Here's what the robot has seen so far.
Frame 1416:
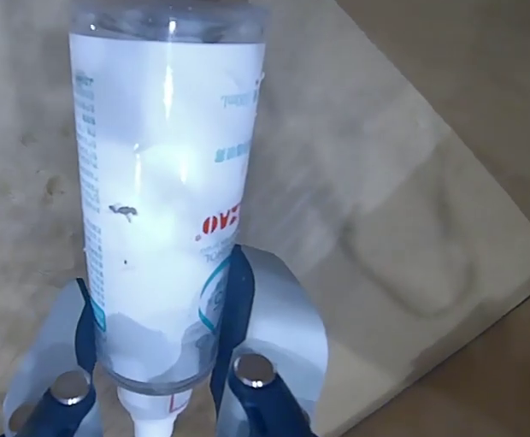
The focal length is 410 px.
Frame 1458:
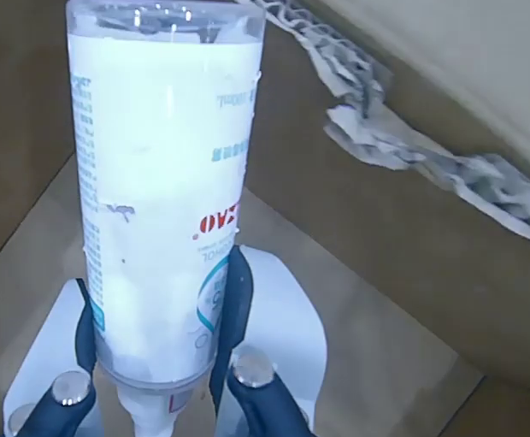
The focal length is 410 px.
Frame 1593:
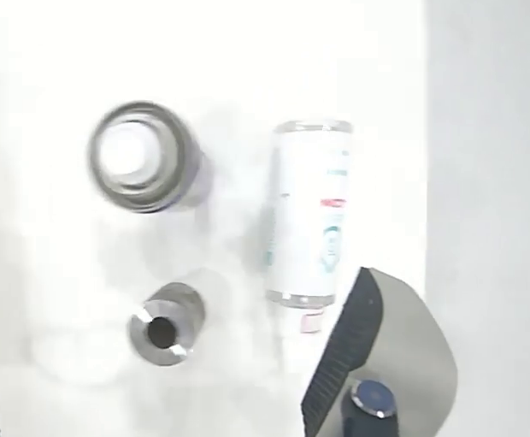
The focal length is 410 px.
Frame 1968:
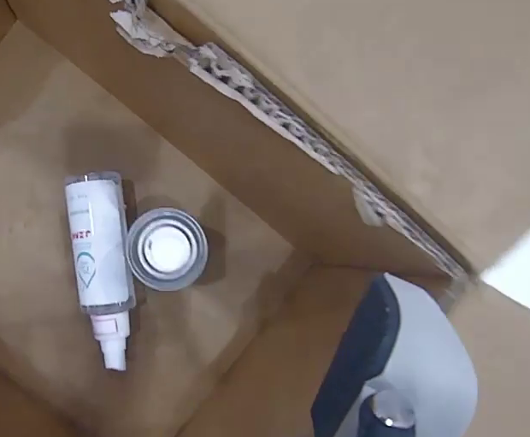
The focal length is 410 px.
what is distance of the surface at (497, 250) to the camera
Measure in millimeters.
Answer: 186 mm
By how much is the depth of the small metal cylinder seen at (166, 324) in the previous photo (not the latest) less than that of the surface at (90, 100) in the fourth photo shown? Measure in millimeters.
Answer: 80 mm
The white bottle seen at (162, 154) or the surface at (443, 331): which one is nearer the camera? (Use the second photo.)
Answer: The white bottle seen at (162, 154)
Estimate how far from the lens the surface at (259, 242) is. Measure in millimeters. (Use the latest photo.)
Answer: 322 mm
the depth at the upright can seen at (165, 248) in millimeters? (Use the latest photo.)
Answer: 204 mm
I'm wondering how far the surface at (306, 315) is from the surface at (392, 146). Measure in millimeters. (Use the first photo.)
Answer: 64 mm
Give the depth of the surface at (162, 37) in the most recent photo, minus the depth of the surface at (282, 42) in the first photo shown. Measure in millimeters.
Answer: 47 mm
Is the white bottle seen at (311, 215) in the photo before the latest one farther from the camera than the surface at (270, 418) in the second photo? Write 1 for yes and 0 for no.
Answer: 1
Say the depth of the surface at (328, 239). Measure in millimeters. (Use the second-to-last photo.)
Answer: 219 mm
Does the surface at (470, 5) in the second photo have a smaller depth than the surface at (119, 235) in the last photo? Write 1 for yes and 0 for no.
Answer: 1
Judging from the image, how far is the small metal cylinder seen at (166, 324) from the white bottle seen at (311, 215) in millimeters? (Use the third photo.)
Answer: 93 mm
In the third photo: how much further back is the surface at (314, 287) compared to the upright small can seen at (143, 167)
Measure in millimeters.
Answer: 75 mm
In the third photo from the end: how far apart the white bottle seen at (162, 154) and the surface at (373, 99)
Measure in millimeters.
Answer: 70 mm
